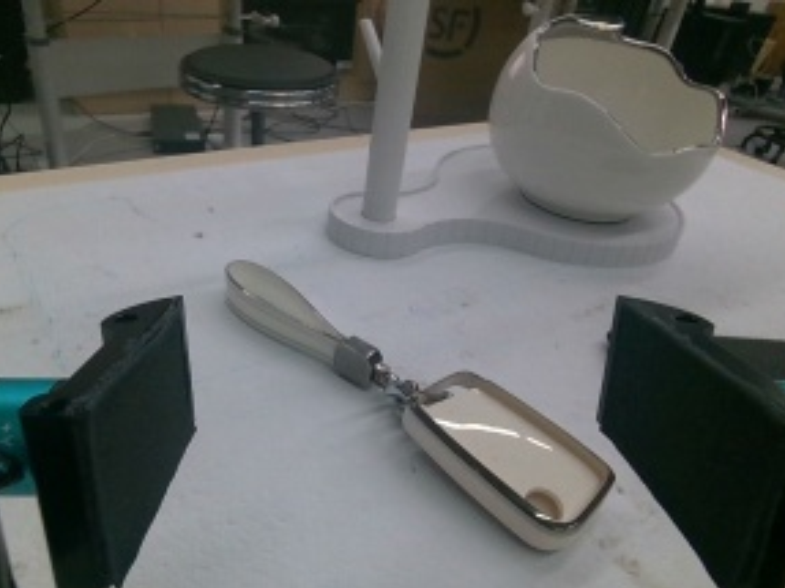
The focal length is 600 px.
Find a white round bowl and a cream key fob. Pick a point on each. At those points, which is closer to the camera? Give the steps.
White round bowl: at (603, 121), depth ~ 31.0 cm
Cream key fob: at (515, 460), depth ~ 19.6 cm
Comparison: 19.6 < 31.0
Answer: cream key fob
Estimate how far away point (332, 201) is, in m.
0.387
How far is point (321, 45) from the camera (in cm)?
269.0
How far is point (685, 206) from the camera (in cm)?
44.6
